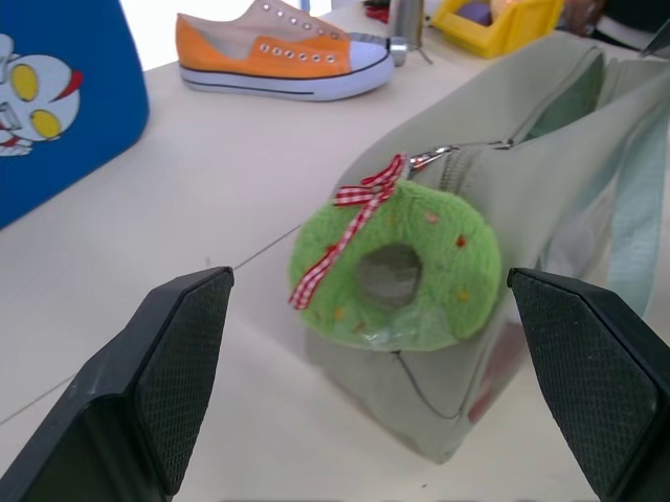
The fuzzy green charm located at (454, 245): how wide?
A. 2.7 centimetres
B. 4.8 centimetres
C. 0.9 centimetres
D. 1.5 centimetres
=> B
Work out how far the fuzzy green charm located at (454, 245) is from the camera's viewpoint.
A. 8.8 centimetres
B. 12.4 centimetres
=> B
